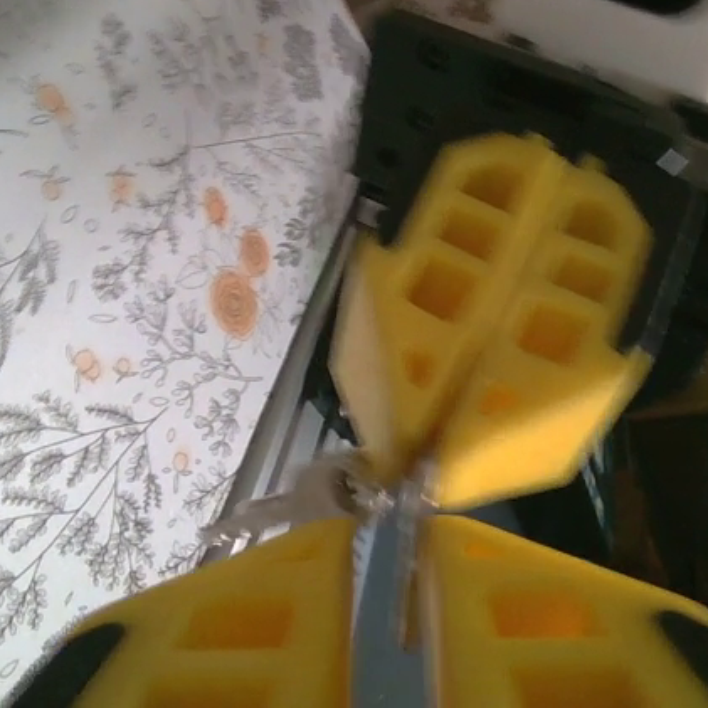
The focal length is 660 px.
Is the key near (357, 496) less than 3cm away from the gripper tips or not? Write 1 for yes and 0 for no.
1
